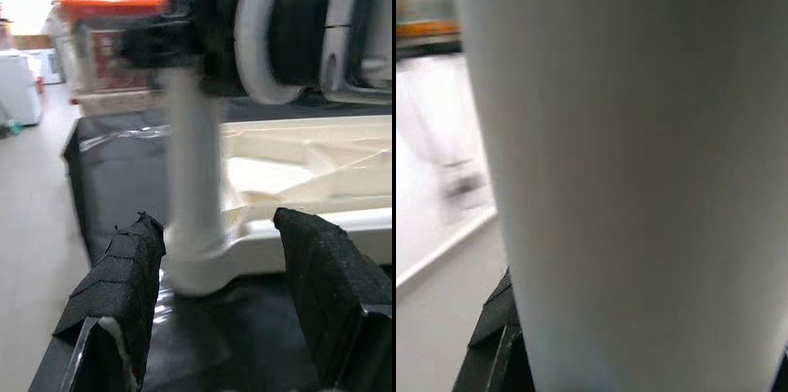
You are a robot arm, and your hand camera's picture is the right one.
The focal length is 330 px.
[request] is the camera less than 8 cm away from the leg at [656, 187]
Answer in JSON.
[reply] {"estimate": true}
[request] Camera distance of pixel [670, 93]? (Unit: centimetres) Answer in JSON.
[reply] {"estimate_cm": 4.7}
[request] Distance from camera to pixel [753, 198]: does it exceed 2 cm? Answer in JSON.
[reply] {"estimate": true}
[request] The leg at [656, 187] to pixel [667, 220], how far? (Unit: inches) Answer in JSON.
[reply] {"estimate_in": 0.2}
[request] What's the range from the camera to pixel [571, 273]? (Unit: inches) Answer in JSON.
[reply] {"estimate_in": 2.1}
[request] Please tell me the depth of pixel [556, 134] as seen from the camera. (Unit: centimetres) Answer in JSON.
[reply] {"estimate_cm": 4.9}
